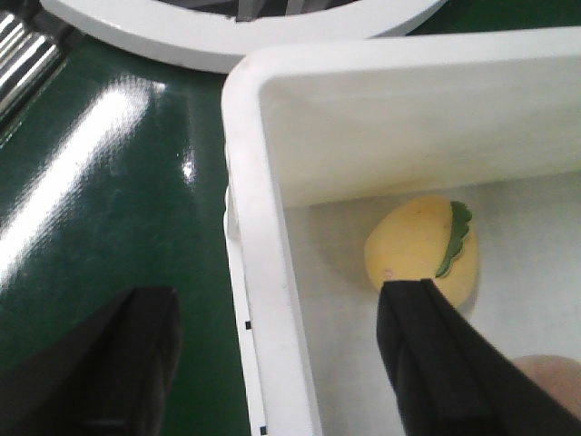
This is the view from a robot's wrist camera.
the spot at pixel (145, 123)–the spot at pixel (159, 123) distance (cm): 1.2
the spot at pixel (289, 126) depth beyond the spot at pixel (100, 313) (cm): 13.3
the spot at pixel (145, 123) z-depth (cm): 39.6
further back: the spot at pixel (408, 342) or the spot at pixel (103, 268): spot at pixel (103, 268)
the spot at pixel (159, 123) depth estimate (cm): 39.8
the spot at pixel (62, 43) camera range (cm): 41.5
